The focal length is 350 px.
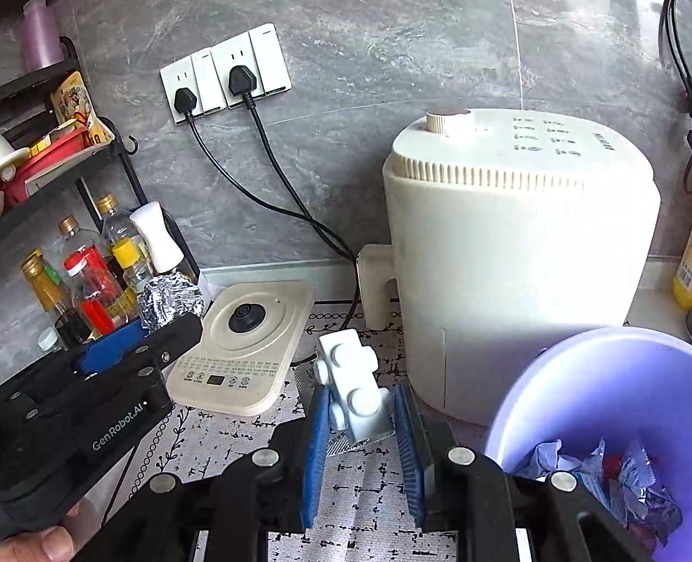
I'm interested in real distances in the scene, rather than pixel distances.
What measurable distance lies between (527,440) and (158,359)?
23.9cm

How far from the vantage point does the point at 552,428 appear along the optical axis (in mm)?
208

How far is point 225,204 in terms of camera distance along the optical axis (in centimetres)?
47.9

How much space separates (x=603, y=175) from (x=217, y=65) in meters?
0.413

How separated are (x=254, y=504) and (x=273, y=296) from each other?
452mm

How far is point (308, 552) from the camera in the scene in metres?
0.236

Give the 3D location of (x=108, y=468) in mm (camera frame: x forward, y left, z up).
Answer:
(80, 79, -59)

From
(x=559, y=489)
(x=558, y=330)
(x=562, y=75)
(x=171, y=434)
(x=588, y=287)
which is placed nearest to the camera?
(x=559, y=489)

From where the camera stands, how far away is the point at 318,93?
1.173ft

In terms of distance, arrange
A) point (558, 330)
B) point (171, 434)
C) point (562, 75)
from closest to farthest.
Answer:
point (558, 330) → point (562, 75) → point (171, 434)

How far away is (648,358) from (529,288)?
101 millimetres

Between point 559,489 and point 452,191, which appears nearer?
point 559,489

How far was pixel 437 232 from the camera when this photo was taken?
0.198 metres

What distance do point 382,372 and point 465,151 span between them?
27.4cm

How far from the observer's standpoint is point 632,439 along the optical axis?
0.568 feet

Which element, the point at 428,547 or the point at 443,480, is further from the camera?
the point at 428,547

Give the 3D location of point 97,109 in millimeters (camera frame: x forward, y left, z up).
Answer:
(397, 404, 286)

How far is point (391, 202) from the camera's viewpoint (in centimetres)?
22.7

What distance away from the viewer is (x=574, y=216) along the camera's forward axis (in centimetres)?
14.9

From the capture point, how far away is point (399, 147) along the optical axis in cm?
21.4

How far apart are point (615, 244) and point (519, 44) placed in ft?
0.865

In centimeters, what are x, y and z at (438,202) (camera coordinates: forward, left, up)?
(18.5, -5.1, 4.4)

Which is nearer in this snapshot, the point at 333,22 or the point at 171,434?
the point at 333,22
